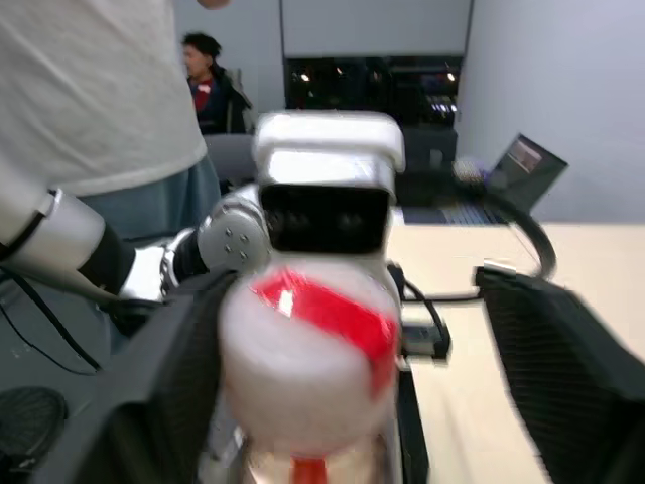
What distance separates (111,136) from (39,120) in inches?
3.57

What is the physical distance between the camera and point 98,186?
59.8 cm

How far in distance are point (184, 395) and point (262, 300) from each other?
1.05 inches

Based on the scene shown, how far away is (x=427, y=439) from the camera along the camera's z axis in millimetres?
337

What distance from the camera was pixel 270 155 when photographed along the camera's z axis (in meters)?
0.121

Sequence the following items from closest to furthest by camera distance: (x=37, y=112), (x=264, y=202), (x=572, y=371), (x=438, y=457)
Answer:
1. (x=572, y=371)
2. (x=264, y=202)
3. (x=438, y=457)
4. (x=37, y=112)

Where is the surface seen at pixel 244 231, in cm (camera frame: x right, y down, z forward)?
(-5.1, -0.8, 27.7)

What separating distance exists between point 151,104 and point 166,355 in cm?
66.9

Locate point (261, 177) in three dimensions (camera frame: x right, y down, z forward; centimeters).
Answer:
(-1.6, -1.9, 11.7)

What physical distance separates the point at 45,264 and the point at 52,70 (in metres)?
0.373

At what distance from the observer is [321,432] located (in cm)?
8.4

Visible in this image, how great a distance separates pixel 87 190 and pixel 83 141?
0.071m

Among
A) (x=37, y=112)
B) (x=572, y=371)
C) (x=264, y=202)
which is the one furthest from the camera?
(x=37, y=112)

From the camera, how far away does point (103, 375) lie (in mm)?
62

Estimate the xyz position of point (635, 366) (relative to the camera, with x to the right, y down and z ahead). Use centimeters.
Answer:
(5.1, 2.0, 6.3)

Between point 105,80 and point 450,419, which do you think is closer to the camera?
point 450,419

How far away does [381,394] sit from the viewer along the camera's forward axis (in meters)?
0.087

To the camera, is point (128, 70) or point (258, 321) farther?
point (128, 70)

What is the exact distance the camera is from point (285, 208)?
0.118 m

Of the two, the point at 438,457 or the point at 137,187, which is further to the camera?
the point at 137,187

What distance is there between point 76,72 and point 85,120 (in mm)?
64

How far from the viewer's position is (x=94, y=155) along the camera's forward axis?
0.586 meters

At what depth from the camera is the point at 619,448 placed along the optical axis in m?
0.062
